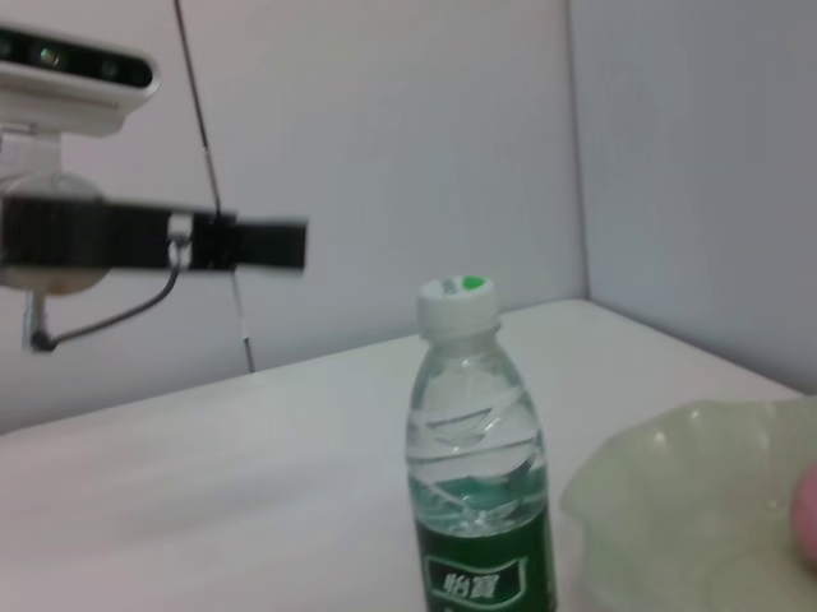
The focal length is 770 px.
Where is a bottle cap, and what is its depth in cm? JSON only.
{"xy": [457, 306], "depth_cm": 29.6}
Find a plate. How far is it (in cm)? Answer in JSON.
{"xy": [679, 504], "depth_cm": 41.7}
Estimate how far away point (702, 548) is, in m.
0.405
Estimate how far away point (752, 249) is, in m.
0.607
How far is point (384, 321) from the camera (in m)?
0.807
